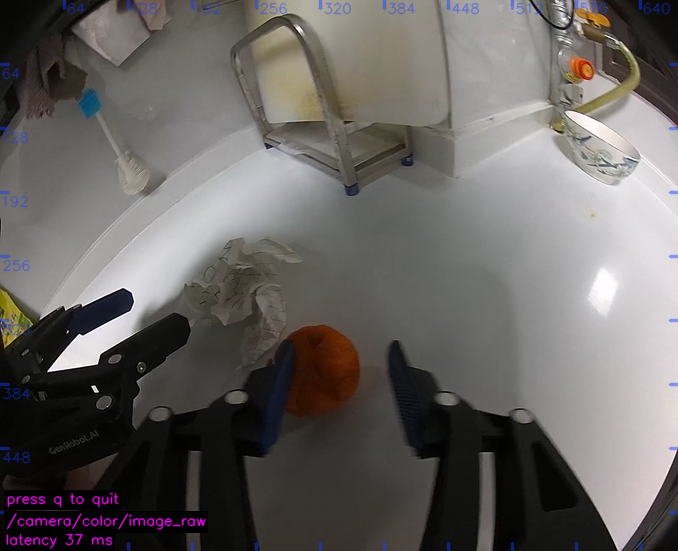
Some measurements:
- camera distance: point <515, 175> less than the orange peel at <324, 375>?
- No
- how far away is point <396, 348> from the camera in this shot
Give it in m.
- Point <396, 348> appears at a camera distance of 0.109 m.
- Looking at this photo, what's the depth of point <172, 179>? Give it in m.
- From the viewpoint of this photo, point <172, 179> is 0.291 m away.
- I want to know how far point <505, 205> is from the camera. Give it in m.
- The depth of point <505, 205> is 0.177 m.
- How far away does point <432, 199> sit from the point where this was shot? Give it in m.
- Point <432, 199> is at a depth of 0.196 m.
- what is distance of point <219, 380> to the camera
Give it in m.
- Looking through the camera, point <219, 380> is about 0.145 m away.
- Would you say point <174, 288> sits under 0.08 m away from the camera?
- No
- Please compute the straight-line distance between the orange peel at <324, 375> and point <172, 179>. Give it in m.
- The actual distance between the orange peel at <324, 375> and point <172, 179> is close to 0.355 m.
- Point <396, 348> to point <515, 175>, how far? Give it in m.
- Measured in 3D, the distance from point <396, 348> to point <515, 175> is 0.222 m.
